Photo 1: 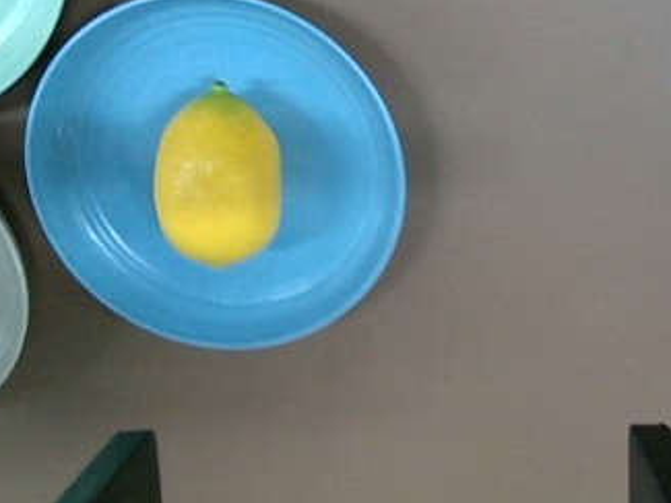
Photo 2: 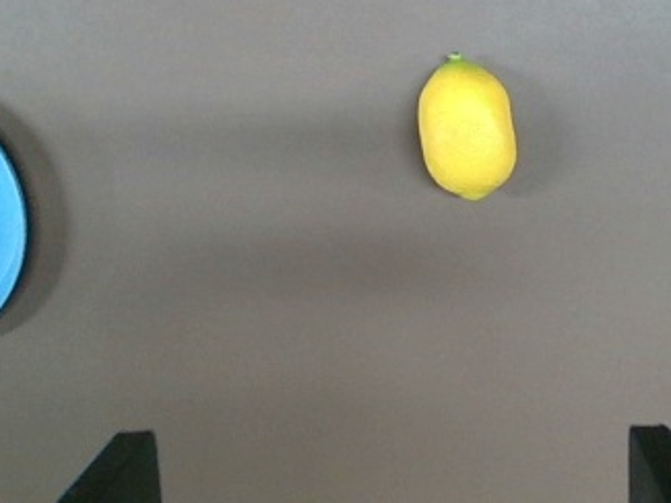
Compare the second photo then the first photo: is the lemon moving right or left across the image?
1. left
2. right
1
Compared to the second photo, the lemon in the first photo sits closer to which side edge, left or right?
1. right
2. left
2
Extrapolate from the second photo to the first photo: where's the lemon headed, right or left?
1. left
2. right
1
